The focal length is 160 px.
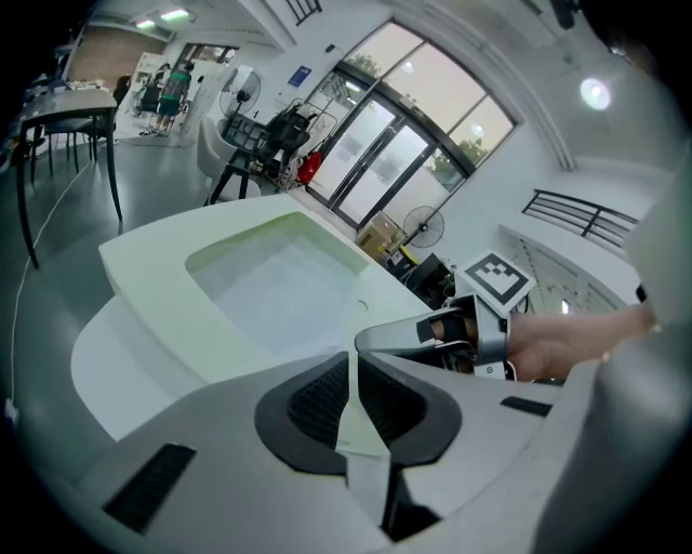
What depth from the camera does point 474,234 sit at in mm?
2884

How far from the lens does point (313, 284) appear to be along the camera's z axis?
266 millimetres

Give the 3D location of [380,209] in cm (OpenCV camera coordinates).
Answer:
(62.7, -135.2, 317.2)

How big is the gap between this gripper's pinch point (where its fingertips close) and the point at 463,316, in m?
0.11

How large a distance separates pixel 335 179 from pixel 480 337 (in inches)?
137.47

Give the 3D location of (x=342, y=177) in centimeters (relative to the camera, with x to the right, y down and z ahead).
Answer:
(-13.8, -192.8, 294.9)

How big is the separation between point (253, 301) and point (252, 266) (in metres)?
0.05

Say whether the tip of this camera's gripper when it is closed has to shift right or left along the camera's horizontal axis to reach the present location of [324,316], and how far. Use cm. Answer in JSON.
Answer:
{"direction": "left", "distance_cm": 4.4}

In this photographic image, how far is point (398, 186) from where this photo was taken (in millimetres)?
2909

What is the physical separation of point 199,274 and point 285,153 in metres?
2.42

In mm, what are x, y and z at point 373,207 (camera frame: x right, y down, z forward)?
(495, -1394, 3169)

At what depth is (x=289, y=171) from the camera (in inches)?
97.13

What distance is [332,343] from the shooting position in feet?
0.70

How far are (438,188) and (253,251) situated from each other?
3652 millimetres

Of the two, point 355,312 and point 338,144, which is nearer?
point 355,312

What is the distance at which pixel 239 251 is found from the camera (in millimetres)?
197

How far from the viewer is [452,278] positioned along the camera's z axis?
2.61m

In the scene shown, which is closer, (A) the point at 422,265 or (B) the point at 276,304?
(B) the point at 276,304

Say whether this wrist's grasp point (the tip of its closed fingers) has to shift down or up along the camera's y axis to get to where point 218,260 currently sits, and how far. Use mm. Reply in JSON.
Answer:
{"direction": "up", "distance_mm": 71}

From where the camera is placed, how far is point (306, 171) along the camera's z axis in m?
2.54

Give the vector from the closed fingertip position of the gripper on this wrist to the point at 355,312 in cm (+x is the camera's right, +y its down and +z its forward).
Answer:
(0.3, 1.2, 18.0)

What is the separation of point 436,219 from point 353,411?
328.6cm

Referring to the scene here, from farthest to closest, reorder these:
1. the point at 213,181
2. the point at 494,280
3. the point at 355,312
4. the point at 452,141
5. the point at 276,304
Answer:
the point at 452,141 > the point at 213,181 > the point at 355,312 > the point at 276,304 > the point at 494,280

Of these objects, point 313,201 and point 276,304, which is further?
point 313,201

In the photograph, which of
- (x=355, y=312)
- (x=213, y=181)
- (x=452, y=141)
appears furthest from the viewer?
(x=452, y=141)

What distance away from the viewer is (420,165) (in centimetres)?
264.9

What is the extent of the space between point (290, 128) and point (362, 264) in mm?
2240
